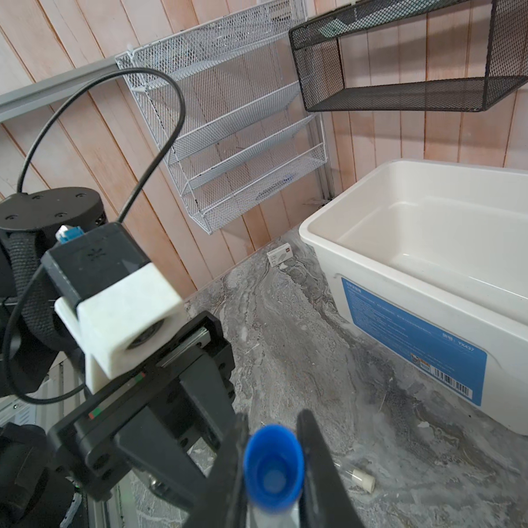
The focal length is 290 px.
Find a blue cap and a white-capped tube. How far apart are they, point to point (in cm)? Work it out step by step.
Blue cap: pixel (271, 465), depth ≈ 7.3 cm
White-capped tube: pixel (354, 478), depth ≈ 31.9 cm
Difference across the image ≈ 19.7 cm
Depth difference = 31.9 - 7.3 = 24.6 cm
Total distance = √(difference across the image² + depth difference²) = √(19.7² + 24.6²) = 31.5 cm
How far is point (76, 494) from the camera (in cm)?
38.8
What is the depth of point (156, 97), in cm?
54.7
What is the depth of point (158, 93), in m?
0.55
